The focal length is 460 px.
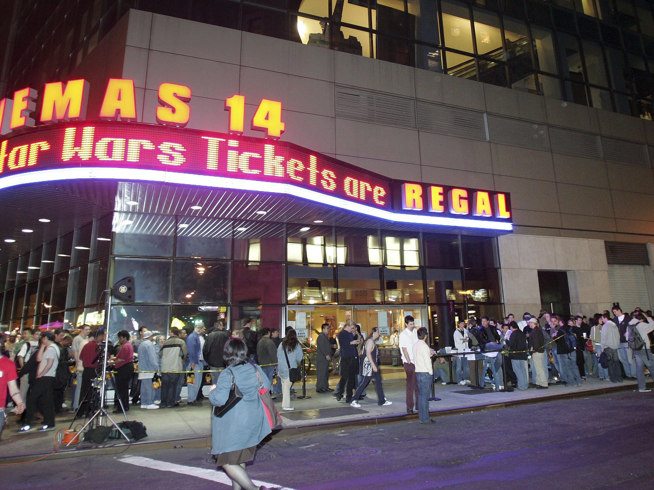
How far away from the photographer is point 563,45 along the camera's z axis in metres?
22.7

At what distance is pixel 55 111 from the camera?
12.1 meters

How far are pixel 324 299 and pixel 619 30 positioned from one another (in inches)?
879

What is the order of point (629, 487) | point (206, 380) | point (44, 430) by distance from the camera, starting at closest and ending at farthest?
point (629, 487) → point (44, 430) → point (206, 380)

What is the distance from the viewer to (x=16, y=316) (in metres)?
19.5

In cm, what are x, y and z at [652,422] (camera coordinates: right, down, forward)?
(575, 314, 820)

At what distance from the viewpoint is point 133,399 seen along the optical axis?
12.0 m

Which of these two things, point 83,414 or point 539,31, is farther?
point 539,31

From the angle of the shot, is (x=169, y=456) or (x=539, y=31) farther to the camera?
(x=539, y=31)

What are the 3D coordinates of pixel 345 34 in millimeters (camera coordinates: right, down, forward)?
(727, -8352, 18199)

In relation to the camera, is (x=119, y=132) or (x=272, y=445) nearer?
(x=272, y=445)

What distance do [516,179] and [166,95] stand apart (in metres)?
14.4

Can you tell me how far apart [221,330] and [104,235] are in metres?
5.38

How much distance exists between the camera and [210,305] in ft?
45.6

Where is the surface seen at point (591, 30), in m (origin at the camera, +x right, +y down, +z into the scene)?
(13.47, -10.94, 23.63)

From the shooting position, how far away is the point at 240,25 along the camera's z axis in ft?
52.9

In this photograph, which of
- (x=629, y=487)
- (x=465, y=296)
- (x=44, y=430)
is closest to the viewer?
(x=629, y=487)

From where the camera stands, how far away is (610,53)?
23.8 meters

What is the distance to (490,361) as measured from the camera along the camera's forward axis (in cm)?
1352

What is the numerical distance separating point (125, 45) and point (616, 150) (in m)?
21.9

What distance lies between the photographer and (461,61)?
20.3 metres

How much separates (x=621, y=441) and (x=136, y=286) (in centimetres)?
1180

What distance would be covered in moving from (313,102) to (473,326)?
935 centimetres
